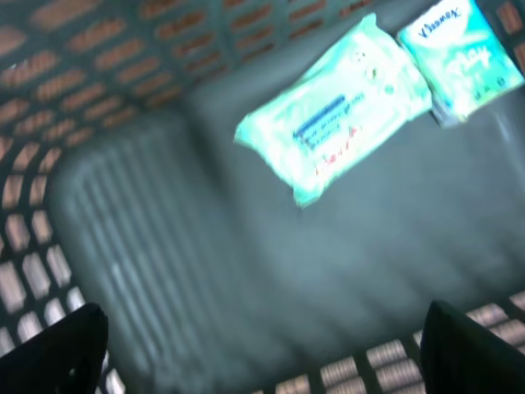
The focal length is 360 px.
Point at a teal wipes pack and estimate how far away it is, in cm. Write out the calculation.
Location: (359, 93)
Endpoints: (272, 167), (406, 55)
Apparent size = sqrt((406 - 272)^2 + (167 - 55)^2) = 175 px
True size ≈ 12.1 cm
Depth = focal length * true size / apparent size = 360 * 12.1 / 175 = 24.9 cm
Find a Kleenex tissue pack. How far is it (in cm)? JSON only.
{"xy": [464, 64], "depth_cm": 23.6}
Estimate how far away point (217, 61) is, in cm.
23.3
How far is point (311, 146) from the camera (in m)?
0.244
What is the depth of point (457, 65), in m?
0.237
